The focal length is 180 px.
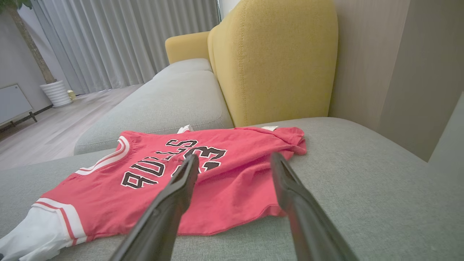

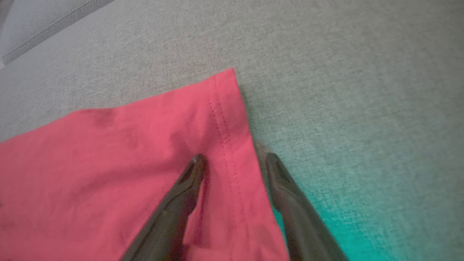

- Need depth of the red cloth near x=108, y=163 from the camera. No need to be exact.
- roughly 4 inches
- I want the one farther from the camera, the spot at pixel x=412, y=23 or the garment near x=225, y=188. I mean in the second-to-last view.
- the spot at pixel x=412, y=23
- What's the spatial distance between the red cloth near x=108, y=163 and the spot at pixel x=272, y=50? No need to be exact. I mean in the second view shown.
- roughly 5 inches
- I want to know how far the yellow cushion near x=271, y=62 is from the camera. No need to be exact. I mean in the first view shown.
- roughly 19 inches
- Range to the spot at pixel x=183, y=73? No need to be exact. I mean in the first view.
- roughly 55 inches
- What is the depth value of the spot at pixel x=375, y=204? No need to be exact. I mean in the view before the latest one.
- roughly 8 inches
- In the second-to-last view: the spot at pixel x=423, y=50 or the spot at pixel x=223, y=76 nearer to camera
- the spot at pixel x=423, y=50
